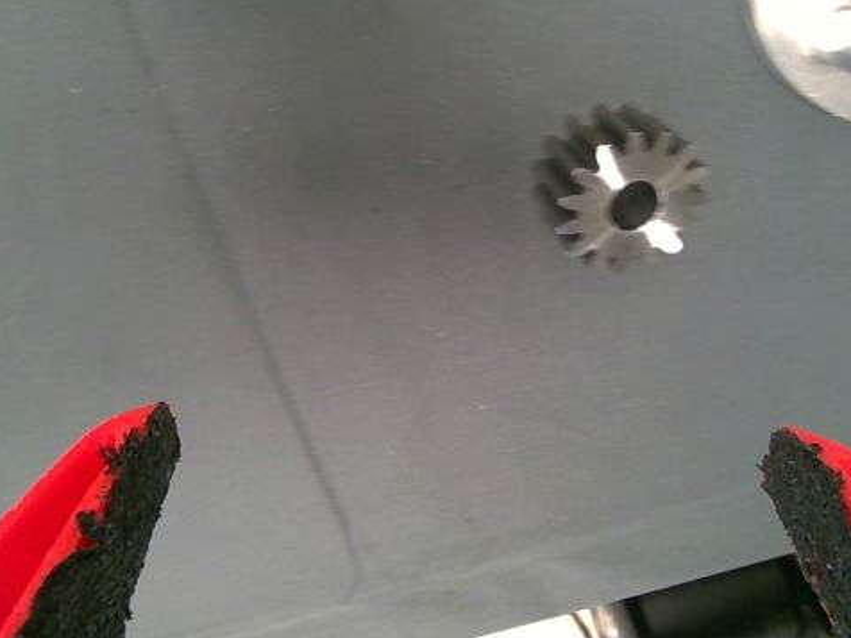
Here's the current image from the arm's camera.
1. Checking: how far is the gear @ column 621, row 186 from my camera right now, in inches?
7.1 in.
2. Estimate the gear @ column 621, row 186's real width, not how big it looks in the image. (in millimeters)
43 mm.
